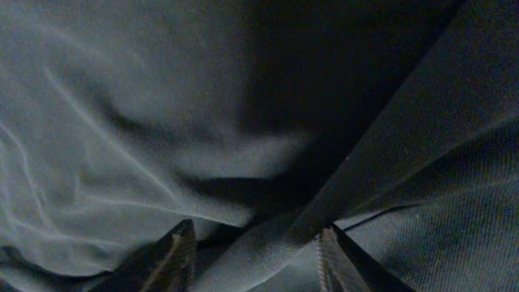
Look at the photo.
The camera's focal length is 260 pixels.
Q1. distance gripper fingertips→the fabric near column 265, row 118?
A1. About 5.3 cm straight-line.

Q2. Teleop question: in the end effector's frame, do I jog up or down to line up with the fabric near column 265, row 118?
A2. The gripper should go up.

